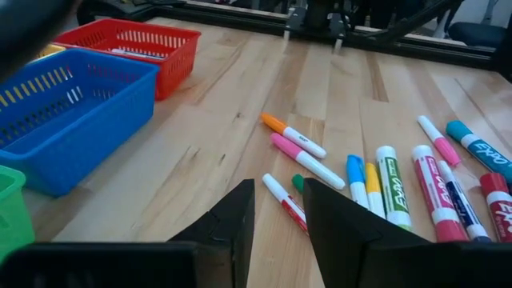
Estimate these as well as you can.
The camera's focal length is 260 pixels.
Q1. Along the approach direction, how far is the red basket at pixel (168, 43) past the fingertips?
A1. 12.0 in

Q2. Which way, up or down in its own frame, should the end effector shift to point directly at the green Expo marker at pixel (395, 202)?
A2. Down

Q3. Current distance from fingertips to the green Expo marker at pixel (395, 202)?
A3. 5.5 in

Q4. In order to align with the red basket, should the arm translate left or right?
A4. Left

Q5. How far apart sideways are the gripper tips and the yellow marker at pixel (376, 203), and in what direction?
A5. 3.4 in to the right

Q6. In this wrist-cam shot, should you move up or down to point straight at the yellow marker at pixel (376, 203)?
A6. Down

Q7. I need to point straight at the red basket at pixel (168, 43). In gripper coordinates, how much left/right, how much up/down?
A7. 5.5 in to the left and 2.7 in up

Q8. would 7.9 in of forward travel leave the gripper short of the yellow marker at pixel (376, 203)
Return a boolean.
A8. False

